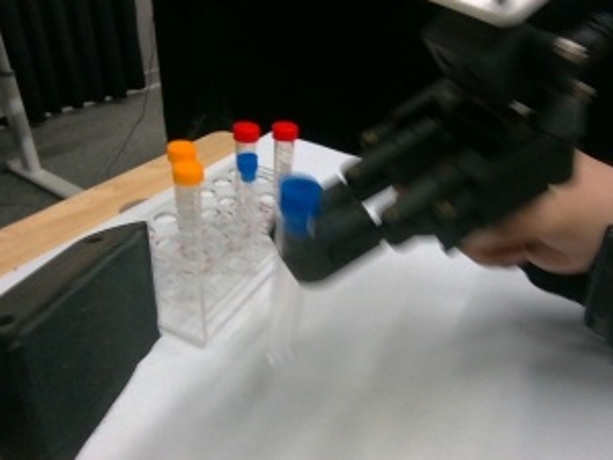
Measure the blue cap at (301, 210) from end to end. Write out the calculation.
True span ≈ 2.3 cm
Edges: (301, 176), (301, 234)
Span in the image = 234 - 176 = 58 px
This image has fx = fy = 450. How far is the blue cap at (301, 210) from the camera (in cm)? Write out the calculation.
Depth = focal length × true span / span in the image = 450 × 2.3 / 58 = 17.8 cm
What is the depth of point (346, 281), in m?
0.41
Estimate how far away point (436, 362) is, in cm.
33.7
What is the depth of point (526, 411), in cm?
30.7
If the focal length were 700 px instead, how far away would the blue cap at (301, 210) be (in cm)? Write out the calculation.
Depth = focal length × true span / span in the image = 700 × 2.3 / 58 = 27.8 cm
